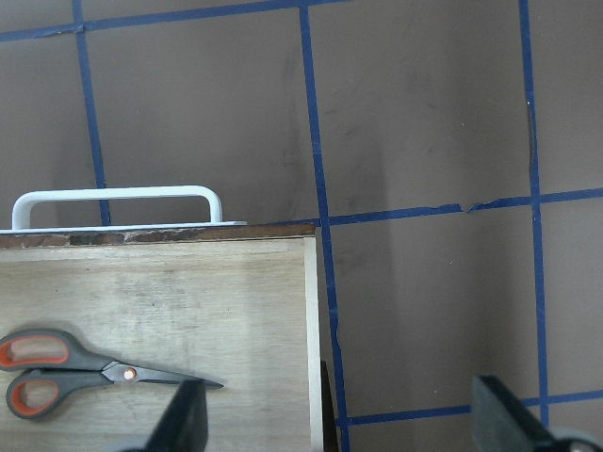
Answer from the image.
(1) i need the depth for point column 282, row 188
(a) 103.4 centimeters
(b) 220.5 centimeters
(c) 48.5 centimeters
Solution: (c)
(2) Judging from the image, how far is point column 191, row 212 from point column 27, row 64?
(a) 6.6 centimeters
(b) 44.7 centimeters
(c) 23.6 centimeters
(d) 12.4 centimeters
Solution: (c)
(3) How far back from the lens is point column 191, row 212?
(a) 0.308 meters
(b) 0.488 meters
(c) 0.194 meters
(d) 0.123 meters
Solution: (b)
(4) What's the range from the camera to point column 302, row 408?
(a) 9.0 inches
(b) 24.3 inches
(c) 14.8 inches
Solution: (c)
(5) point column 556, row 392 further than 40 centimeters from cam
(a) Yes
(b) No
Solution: (a)
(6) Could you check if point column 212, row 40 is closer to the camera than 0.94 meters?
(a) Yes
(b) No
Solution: (a)
